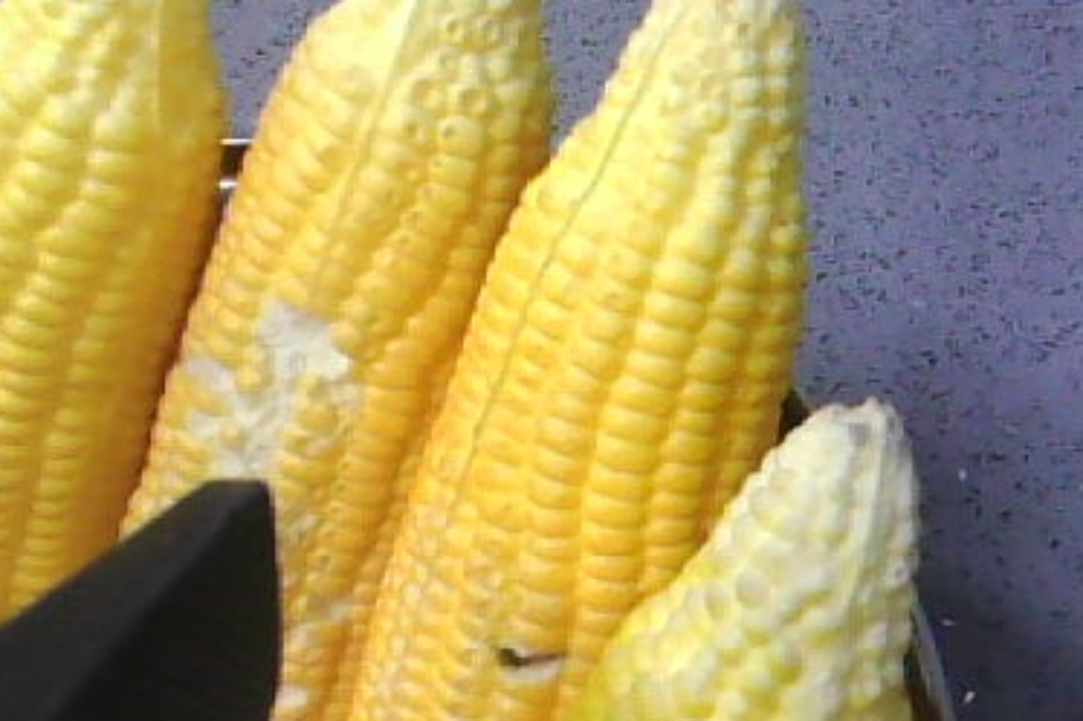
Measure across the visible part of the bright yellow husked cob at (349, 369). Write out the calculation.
Actual size ≈ 3.9 cm
Opposite edges: (192, 317), (439, 400)
Size in the image = √((439 - 192)² + (400 - 317)²) = 261 px
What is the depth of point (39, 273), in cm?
19.9
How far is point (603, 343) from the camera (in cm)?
17.3
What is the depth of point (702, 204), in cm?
16.9
